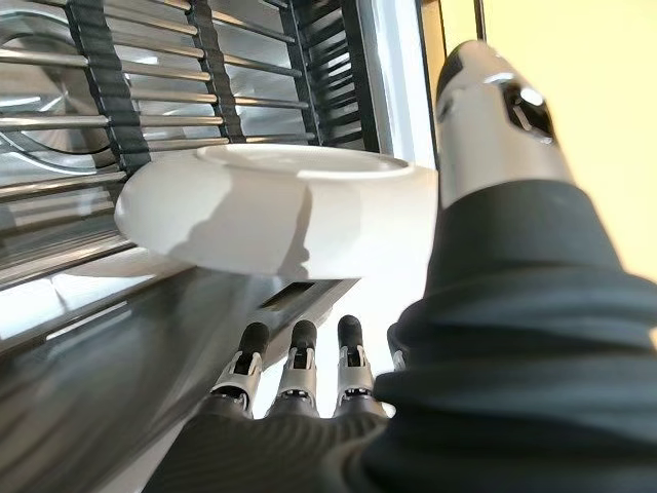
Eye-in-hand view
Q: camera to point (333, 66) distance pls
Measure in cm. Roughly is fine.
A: about 31 centimetres
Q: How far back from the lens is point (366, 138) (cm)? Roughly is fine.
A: about 32 centimetres
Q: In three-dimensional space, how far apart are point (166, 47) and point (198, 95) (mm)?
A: about 33 millimetres
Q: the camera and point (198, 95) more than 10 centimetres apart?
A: yep
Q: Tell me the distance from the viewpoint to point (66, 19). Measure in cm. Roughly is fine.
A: about 16 centimetres
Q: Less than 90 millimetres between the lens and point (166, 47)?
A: nope
